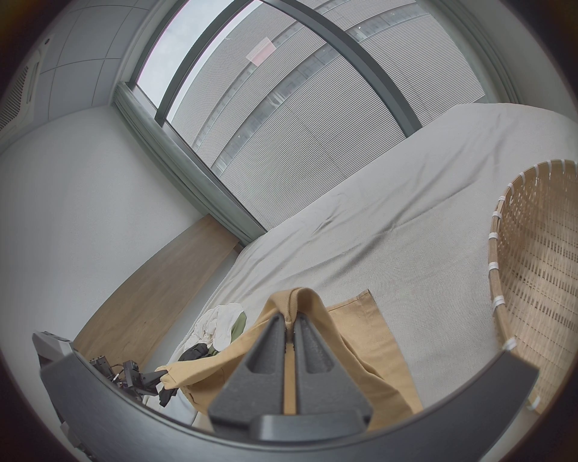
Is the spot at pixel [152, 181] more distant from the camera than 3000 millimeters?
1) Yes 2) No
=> 2)
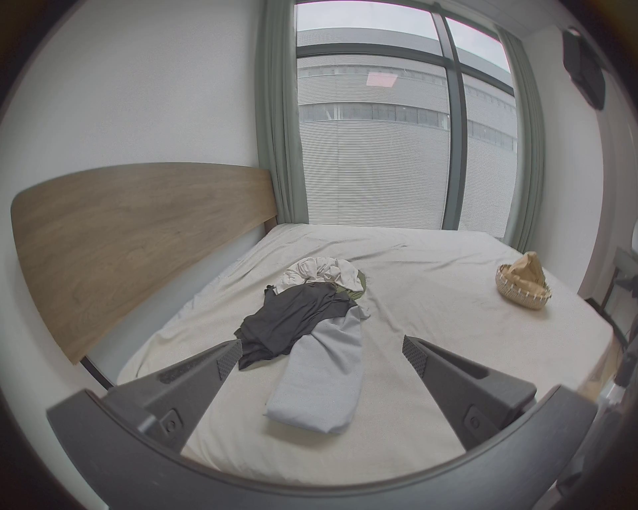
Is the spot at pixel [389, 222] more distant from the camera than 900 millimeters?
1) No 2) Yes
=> 2)
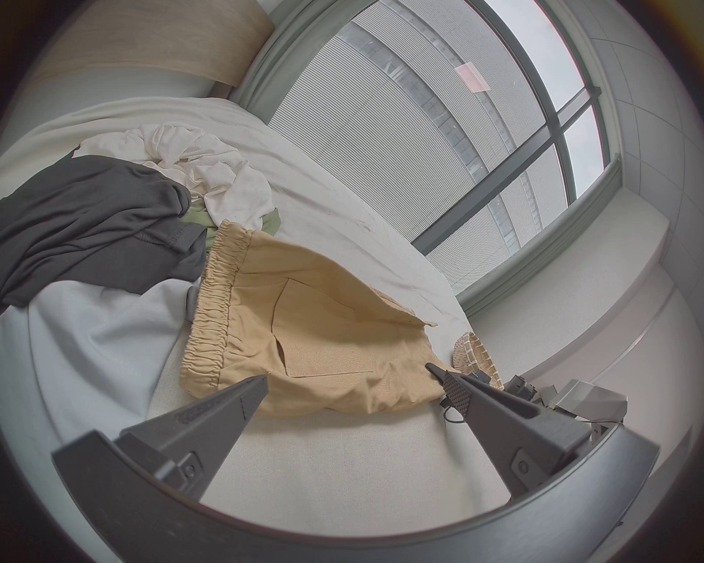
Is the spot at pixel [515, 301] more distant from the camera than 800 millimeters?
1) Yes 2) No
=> 1)
